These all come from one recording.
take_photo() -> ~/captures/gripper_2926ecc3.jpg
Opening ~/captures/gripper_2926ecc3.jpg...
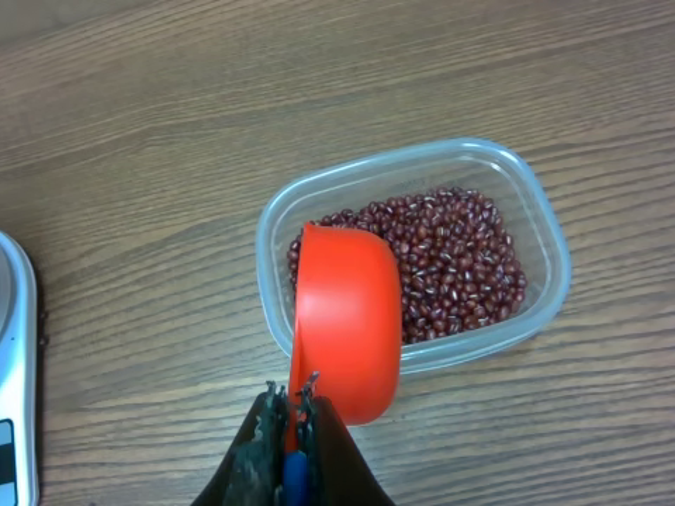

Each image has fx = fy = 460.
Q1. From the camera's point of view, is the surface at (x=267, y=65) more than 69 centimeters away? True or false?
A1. False.

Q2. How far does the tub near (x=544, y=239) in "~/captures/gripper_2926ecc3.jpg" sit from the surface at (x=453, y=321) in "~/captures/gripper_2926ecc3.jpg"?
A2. About 6.4 centimeters.

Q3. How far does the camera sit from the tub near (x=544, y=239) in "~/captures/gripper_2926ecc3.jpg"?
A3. About 24.8 centimeters.

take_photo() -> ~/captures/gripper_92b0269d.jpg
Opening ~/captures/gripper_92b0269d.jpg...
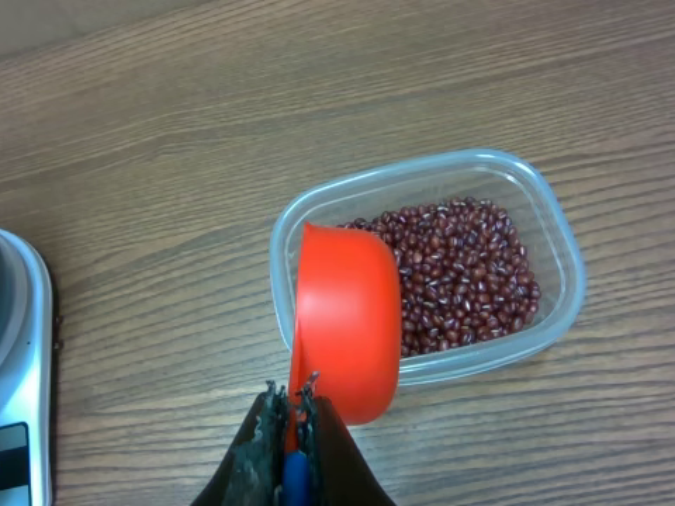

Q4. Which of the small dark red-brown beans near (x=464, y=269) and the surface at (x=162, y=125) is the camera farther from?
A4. The surface at (x=162, y=125).

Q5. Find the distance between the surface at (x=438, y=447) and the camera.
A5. About 28.0 centimeters.

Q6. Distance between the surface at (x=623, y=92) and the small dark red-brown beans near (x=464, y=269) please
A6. About 21.0 centimeters.

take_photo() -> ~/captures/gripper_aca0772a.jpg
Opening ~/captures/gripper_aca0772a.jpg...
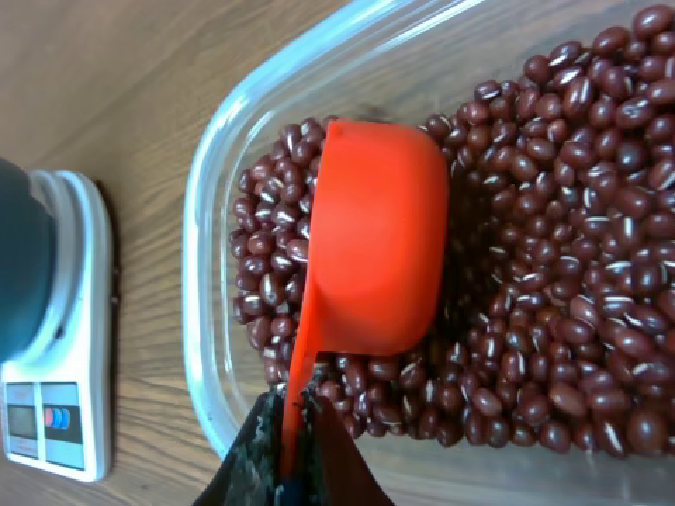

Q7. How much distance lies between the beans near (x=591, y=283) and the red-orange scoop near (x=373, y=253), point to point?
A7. About 5.1 centimeters.

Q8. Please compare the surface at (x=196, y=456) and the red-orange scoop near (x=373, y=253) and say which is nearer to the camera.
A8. The red-orange scoop near (x=373, y=253).

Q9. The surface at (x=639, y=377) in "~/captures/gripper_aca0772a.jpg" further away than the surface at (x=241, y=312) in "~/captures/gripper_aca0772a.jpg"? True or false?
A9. False.

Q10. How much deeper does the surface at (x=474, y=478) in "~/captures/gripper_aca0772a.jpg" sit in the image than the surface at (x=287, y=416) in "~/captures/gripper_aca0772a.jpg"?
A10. About 7.1 centimeters.

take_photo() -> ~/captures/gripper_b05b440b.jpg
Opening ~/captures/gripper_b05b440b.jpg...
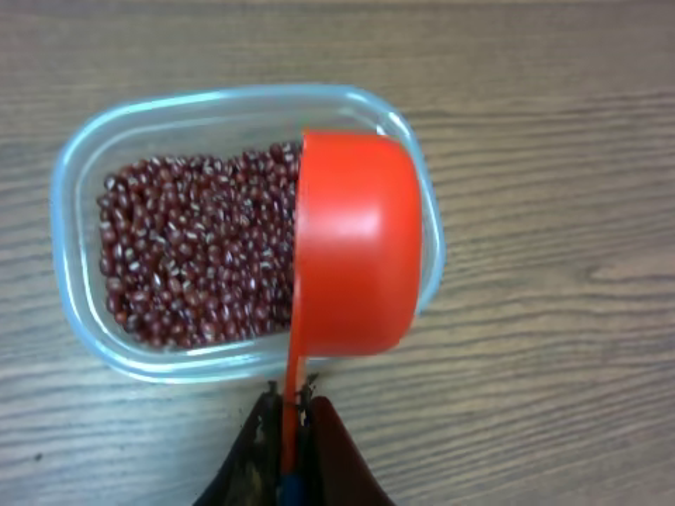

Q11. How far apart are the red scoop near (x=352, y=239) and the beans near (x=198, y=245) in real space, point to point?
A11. About 13.1 centimeters.

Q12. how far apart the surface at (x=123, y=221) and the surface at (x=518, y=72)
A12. About 28.7 centimeters.

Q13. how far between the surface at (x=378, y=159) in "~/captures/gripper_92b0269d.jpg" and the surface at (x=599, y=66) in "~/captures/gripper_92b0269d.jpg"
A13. About 18.7 centimeters.

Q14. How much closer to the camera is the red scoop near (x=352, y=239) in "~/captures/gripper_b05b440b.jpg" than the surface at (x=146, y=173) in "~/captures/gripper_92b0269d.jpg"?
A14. 28.0 centimeters.

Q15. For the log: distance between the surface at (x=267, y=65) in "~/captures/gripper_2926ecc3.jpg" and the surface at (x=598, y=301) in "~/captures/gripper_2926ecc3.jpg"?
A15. About 31.2 centimeters.

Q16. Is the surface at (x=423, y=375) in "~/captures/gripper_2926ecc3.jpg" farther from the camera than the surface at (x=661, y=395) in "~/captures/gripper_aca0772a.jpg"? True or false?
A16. True.

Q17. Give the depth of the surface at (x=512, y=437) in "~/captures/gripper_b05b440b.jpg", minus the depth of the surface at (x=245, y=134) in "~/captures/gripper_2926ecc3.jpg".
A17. -9.8 centimeters.

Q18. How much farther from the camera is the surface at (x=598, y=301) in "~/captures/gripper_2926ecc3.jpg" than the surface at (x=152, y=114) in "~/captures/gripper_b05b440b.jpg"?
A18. 11.7 centimeters.

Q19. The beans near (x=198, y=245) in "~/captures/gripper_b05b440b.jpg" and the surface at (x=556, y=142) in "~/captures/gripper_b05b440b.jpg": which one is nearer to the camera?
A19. The beans near (x=198, y=245) in "~/captures/gripper_b05b440b.jpg".

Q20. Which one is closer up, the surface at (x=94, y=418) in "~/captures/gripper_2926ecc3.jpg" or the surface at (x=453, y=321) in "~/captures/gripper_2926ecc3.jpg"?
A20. The surface at (x=453, y=321) in "~/captures/gripper_2926ecc3.jpg".

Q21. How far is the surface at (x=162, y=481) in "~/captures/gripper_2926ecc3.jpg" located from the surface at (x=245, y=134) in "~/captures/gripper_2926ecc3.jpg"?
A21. About 26.1 centimeters.

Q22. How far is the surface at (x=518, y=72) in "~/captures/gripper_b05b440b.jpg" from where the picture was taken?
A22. About 33.4 centimeters.

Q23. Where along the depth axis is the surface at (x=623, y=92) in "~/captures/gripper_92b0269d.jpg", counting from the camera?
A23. About 35.7 centimeters.

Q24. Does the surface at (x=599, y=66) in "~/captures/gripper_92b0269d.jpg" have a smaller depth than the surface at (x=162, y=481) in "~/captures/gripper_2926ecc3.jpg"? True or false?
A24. False.

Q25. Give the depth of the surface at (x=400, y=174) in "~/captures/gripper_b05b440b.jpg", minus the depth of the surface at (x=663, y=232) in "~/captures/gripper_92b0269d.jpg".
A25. -21.2 centimeters.

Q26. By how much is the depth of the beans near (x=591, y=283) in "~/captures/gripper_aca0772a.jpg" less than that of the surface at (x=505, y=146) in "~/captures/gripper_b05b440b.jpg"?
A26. 20.8 centimeters.

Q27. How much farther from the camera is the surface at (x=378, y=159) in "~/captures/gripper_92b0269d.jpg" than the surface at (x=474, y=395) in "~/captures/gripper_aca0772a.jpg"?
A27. 24.2 centimeters.

